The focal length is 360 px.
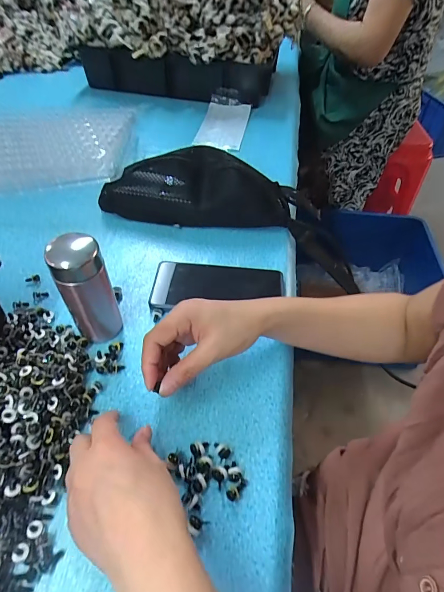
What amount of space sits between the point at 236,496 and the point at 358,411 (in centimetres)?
93.8

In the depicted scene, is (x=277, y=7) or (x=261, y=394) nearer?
(x=261, y=394)

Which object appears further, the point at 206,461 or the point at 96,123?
the point at 96,123

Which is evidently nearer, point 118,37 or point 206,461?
point 206,461

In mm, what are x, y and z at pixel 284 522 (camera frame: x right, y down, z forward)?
(54, 194, 306)

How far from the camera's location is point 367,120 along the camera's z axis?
3.902 feet

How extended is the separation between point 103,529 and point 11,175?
491 millimetres

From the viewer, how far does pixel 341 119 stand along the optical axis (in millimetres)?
1190

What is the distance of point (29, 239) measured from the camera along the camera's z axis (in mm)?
520

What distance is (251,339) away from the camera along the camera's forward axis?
1.120 ft

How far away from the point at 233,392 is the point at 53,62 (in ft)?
2.916

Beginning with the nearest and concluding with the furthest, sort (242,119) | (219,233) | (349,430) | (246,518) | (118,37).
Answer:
(246,518), (219,233), (118,37), (242,119), (349,430)

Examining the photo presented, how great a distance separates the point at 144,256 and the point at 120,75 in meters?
0.479

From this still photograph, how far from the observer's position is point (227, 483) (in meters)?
0.318

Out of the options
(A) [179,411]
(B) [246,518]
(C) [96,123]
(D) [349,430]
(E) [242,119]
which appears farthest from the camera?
(D) [349,430]

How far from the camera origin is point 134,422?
355mm

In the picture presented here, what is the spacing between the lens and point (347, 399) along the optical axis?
1.139 metres

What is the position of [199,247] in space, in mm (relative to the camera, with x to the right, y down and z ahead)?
(-32, -71, 523)

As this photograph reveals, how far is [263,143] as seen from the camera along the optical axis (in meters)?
0.868

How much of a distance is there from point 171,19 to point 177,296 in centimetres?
55.2

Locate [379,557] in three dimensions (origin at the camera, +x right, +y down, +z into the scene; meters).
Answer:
(0.155, 0.257, 0.351)

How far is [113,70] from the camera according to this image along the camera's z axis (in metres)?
0.739

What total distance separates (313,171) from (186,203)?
106.1 cm
